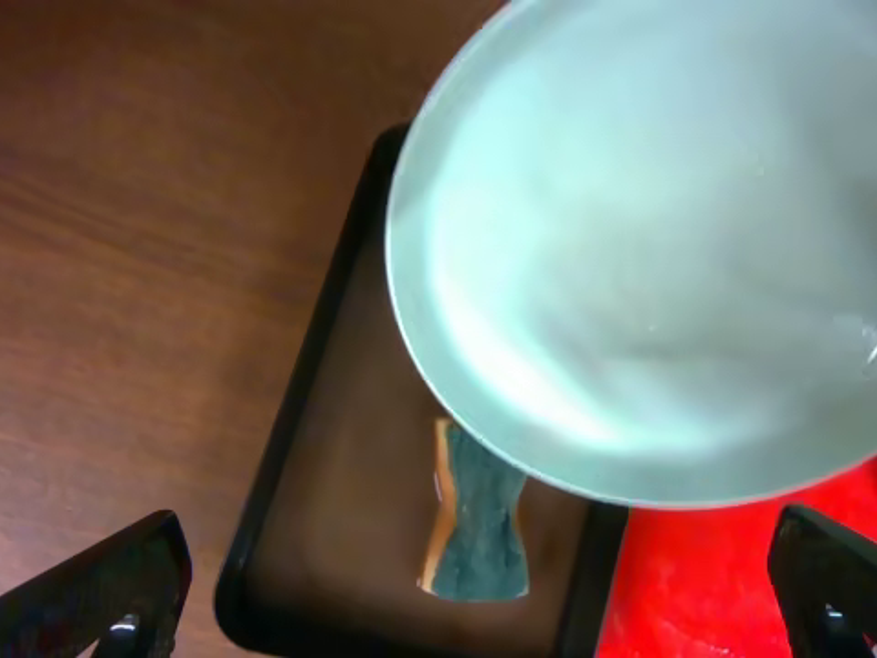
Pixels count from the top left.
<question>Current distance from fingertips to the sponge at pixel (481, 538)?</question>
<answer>22 cm.</answer>
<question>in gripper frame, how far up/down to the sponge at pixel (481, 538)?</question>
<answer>16 cm down.</answer>
